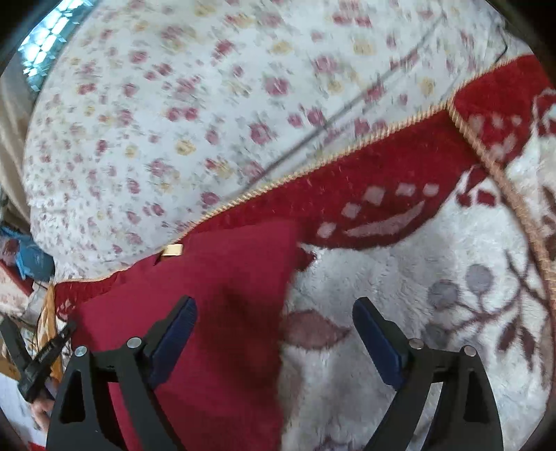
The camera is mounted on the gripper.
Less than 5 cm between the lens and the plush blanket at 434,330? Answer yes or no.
no
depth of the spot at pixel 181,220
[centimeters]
roughly 31.5 cm
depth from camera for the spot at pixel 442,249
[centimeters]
roughly 12.5 cm
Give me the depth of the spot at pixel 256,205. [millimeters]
roughly 267 mm
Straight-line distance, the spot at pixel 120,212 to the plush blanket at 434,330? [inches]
roughly 18.0 in
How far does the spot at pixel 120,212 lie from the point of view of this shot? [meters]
roughly 0.316 m
